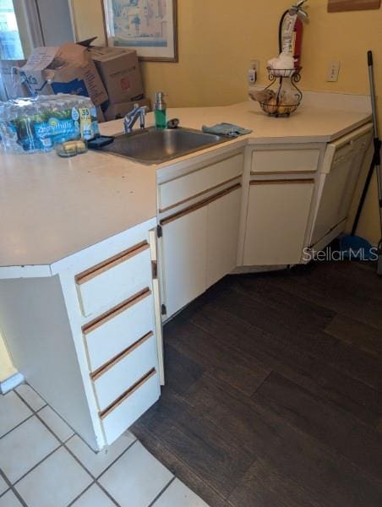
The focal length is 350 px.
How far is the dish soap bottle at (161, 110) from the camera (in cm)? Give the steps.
Endpoints: (159, 91), (161, 128)
True size ≈ 18.7 cm
Size in the image = √((161 − 159)² + (128 − 91)²) = 37 px
Distance = focal length × true size ÷ size in the image = 350 × 18.7 ÷ 37 = 176.9 cm
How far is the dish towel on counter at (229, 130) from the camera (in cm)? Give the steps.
Endpoints: (203, 125), (250, 133)
True size ≈ 23.3 cm
Size in the image = √((250 − 203)² + (133 − 125)²) = 48 px
Distance = focal length × true size ÷ size in the image = 350 × 23.3 ÷ 48 = 169.9 cm
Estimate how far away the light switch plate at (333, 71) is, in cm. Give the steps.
Endpoints: (335, 61), (332, 82)
True size ≈ 12.6 cm
Size in the image = √((335 − 332)² + (82 − 61)²) = 21 px
Distance = focal length × true size ÷ size in the image = 350 × 12.6 ÷ 21 = 210.0 cm
